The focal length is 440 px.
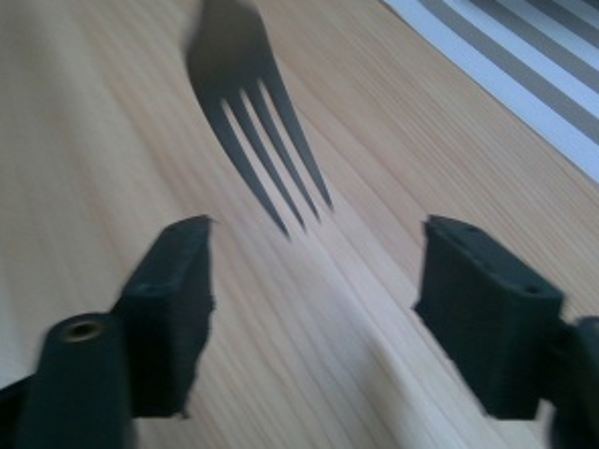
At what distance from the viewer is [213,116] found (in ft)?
0.648

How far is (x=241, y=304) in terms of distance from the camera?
152 millimetres

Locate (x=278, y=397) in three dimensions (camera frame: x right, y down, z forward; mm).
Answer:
(-7, 54, 137)

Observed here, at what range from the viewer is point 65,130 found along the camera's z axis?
0.651ft

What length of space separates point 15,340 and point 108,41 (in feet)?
0.532

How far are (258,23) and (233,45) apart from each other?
21 mm

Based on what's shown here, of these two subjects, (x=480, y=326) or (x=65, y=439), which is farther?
(x=480, y=326)

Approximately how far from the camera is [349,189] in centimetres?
17.5

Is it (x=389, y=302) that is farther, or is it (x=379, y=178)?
(x=379, y=178)

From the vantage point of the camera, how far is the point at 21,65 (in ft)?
0.731

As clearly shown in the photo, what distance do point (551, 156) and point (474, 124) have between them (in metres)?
0.032

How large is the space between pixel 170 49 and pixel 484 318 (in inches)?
8.11

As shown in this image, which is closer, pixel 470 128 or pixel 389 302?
pixel 389 302

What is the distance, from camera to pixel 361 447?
5.09 inches

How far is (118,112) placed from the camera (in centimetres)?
20.3

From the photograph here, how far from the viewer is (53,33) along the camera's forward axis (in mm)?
236

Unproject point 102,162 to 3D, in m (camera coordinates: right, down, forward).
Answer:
(-0.086, -0.027, 0.187)

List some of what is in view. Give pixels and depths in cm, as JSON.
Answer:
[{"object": "tines", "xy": [255, 114], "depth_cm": 19.7}]
